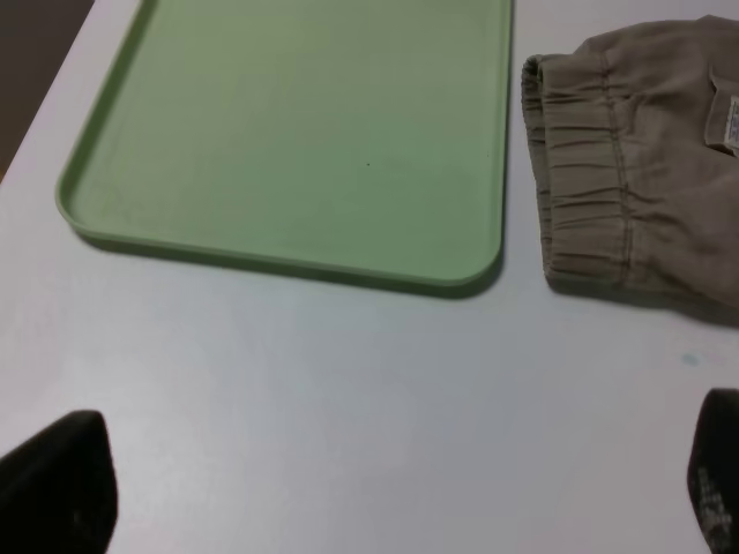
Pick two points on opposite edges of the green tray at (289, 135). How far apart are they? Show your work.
Actual size ~ 26.8 cm
Edges: (86, 128), (503, 145)
Size in the image = sqrt((503 - 86)**2 + (145 - 128)**2) = 417 px
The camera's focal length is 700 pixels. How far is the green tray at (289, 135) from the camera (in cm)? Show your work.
Distance = focal length * actual size / size in the image = 700 * 26.8 / 417 = 45.0 cm
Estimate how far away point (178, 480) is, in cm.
34.0
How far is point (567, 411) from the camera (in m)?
0.372
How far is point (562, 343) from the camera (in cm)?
39.3
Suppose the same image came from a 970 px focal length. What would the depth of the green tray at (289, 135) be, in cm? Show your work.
Distance = focal length * actual size / size in the image = 970 * 26.8 / 417 = 62.3 cm
